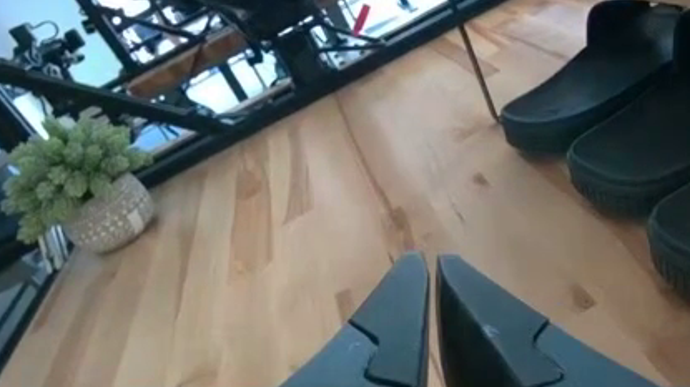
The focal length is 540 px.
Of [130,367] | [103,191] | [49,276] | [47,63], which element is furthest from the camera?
[47,63]

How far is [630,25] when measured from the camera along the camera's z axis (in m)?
0.406

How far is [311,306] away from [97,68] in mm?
1944

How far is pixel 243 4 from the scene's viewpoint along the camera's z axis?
528 mm

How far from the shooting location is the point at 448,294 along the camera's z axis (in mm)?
90

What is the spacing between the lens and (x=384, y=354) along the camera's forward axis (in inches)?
2.58

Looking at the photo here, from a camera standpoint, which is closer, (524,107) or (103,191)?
(524,107)

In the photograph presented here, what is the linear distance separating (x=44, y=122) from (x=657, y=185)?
23.19 inches

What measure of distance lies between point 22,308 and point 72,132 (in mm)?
203

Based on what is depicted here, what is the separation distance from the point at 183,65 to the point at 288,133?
113.7 centimetres

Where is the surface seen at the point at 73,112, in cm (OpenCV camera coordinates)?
(-34.3, -10.4, 71.6)

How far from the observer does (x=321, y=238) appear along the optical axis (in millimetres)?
437

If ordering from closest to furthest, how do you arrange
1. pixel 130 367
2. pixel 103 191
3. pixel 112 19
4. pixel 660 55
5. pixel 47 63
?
pixel 660 55, pixel 130 367, pixel 103 191, pixel 47 63, pixel 112 19

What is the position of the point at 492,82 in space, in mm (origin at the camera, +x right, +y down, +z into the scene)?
(148, -111, 525)

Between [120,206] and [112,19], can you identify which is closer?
[120,206]

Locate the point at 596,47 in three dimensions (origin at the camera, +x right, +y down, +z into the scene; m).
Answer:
(0.201, -0.117, 0.413)

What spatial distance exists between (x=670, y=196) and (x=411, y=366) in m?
0.243

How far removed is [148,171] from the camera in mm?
749

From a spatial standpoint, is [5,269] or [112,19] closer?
[5,269]

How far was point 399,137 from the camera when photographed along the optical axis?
523 mm

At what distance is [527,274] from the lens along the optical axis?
29.7 centimetres

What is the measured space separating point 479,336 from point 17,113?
0.748 m

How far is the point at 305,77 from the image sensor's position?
0.740 meters
